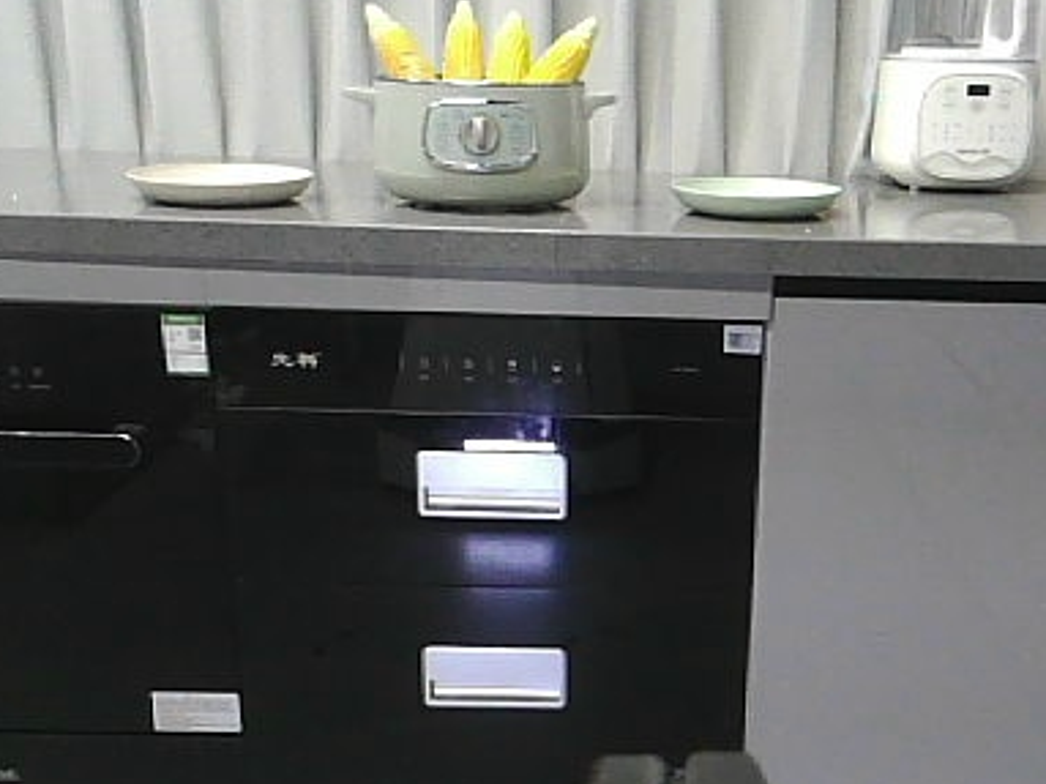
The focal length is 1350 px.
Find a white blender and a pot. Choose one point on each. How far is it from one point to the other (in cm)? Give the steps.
White blender: pixel (957, 88), depth ≈ 173.4 cm
Pot: pixel (451, 143), depth ≈ 143.0 cm
Difference in the image plane ≈ 61.4 cm
Depth difference = 173.4 - 143.0 = 30.4 cm
Total distance = √(difference in the image plane² + depth difference²) = √(61.4² + 30.4²) = 68.5 cm
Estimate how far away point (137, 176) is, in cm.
146.9
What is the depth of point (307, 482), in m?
1.48
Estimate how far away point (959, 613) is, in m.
1.54
